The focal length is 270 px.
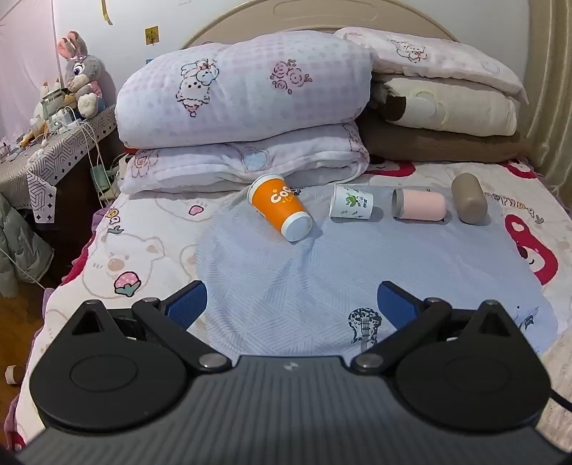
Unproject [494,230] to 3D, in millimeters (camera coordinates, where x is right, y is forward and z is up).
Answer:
(470, 478, -22)

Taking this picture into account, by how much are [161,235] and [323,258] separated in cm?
36.3

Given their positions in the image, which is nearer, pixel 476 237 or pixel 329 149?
pixel 476 237

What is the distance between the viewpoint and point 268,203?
0.510 m

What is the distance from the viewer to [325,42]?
509mm

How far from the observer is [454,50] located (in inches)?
22.85

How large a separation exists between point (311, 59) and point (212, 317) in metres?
0.532

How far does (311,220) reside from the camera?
495mm

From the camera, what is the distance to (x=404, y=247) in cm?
47.0

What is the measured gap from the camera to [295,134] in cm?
61.2

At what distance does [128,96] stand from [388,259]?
68.1 centimetres

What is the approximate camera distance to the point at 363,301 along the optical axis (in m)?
0.393

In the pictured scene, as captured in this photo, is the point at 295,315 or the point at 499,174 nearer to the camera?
the point at 295,315

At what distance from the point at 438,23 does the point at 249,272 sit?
3.977ft

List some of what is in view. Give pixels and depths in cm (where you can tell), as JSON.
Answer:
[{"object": "cluttered side table", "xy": [54, 143]}, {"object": "small white printed cup", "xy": [351, 206], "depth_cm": 50.5}, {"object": "pale blue cloth", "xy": [286, 286], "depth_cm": 42.3}, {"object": "taupe cup", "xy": [469, 203], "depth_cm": 47.1}, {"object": "pink cup", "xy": [419, 205], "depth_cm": 49.0}, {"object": "orange cup", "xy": [281, 207], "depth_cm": 49.4}]

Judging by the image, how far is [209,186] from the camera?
0.669 meters

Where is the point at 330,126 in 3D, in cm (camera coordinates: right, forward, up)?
(10.0, 61.6, 22.8)

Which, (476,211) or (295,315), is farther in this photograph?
(476,211)
